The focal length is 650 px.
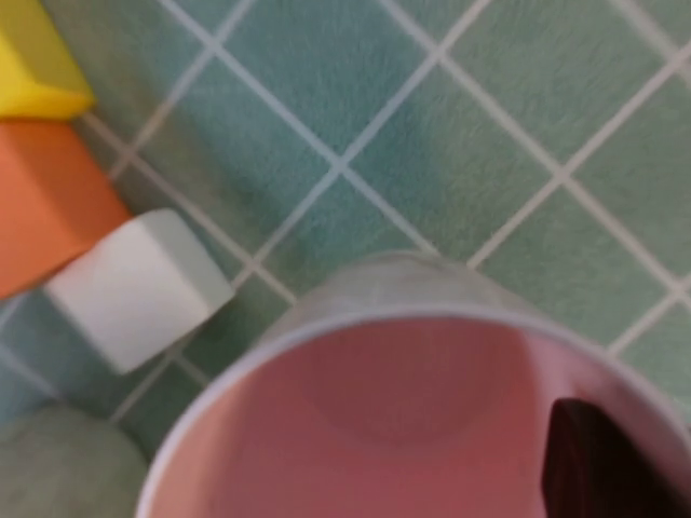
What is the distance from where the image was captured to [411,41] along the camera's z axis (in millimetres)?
171

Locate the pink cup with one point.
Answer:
(400, 422)

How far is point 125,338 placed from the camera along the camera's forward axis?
171 mm

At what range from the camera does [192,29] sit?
176mm

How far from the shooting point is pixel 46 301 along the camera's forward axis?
199 millimetres

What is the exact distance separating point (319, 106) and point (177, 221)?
0.051 meters

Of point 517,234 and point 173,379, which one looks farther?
point 173,379

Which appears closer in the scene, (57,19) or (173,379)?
(57,19)

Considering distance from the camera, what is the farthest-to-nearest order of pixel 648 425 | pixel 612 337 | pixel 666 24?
1. pixel 612 337
2. pixel 666 24
3. pixel 648 425

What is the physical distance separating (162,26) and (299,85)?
0.040 m

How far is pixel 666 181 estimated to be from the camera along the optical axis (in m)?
0.173

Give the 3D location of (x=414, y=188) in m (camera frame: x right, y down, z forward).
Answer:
(0.021, -0.022, 0.180)

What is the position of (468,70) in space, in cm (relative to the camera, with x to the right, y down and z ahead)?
(3.4, -5.1, 17.1)

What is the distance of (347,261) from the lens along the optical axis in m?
0.187

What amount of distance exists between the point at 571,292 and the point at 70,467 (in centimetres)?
14.3

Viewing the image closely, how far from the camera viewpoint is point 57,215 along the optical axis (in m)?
0.157

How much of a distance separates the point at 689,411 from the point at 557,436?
0.103 meters

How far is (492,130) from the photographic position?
174 mm
